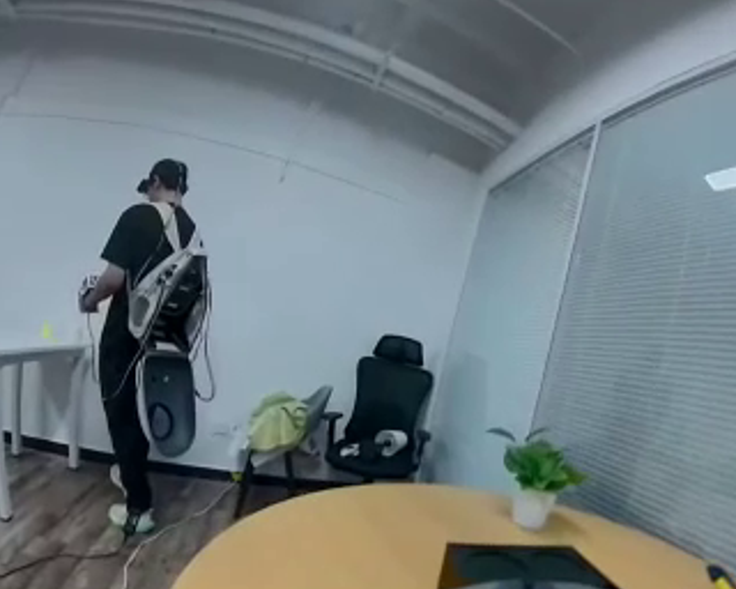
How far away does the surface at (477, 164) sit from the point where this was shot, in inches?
Its depth is about 108.0 inches.

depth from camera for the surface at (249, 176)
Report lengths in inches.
Around 98.2 inches.

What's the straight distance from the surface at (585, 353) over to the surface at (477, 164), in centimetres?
209.0 centimetres or so.

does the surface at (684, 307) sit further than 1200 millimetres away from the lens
no

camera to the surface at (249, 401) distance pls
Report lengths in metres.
Looks like 2.301 metres.

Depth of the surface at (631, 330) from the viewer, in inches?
About 34.8 inches from the camera.

